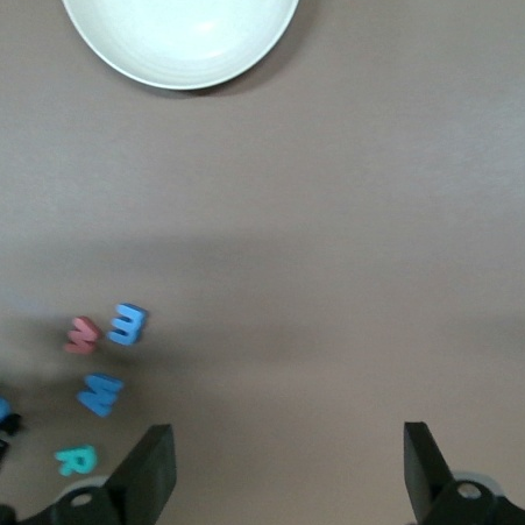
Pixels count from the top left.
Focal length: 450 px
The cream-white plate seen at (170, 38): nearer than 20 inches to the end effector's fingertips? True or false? True
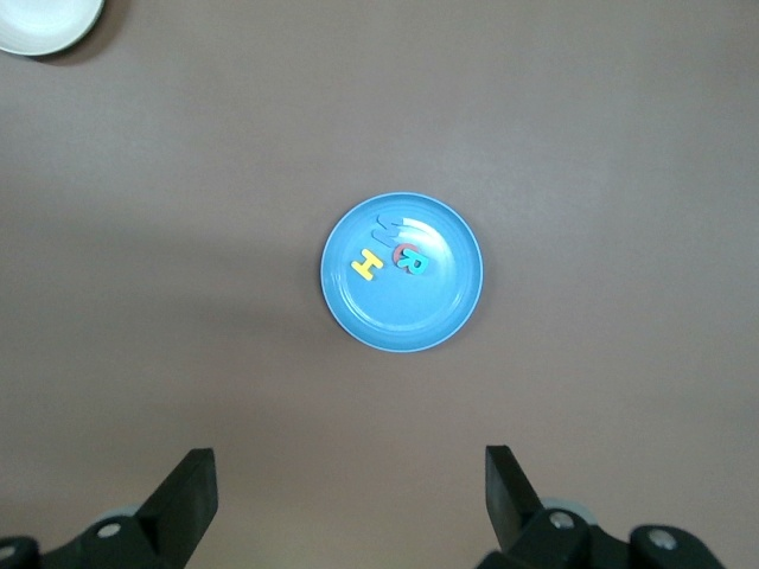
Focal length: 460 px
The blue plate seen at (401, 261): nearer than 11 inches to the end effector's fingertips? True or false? False
